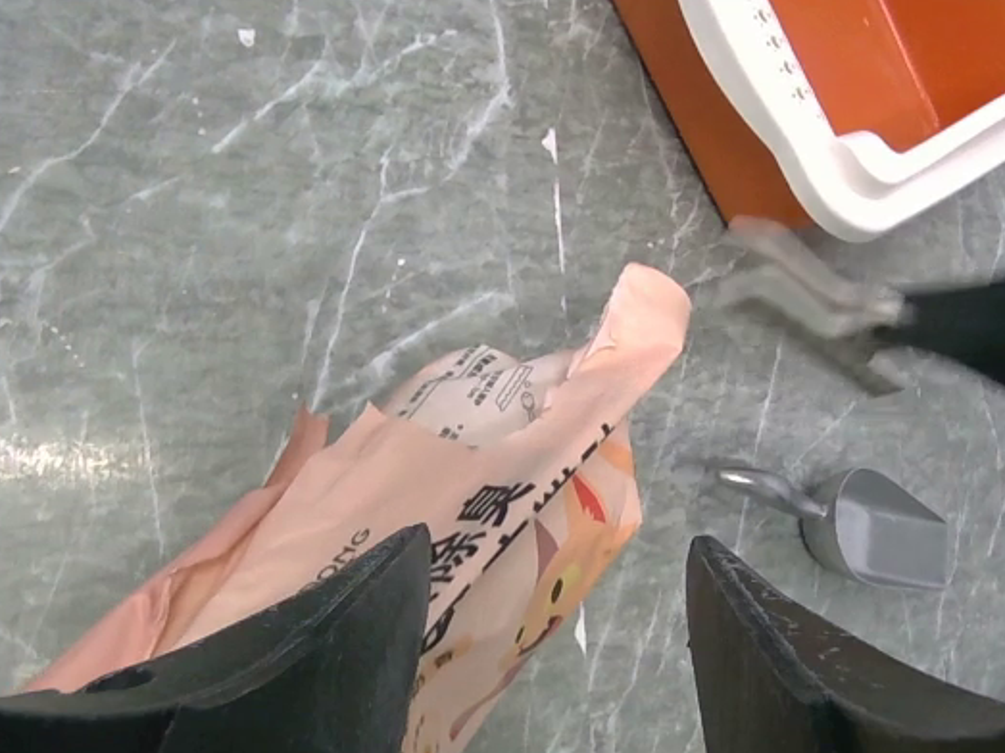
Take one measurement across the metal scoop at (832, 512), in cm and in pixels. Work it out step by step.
Physical size ~ 6.6 cm
Edge pixels: (814, 558), (849, 471)
Size in pixels = sqrt((849 - 814)**2 + (558 - 471)**2) = 94 px
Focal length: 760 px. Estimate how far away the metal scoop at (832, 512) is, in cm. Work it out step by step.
Distance from the camera = focal length * physical size / size in pixels = 760 * 6.6 / 94 = 53.4 cm
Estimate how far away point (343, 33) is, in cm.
41.1
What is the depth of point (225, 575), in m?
0.251
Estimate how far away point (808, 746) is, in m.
0.067
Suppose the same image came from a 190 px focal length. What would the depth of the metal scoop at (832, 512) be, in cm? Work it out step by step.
Distance from the camera = focal length * physical size / size in pixels = 190 * 6.6 / 94 = 13.3 cm
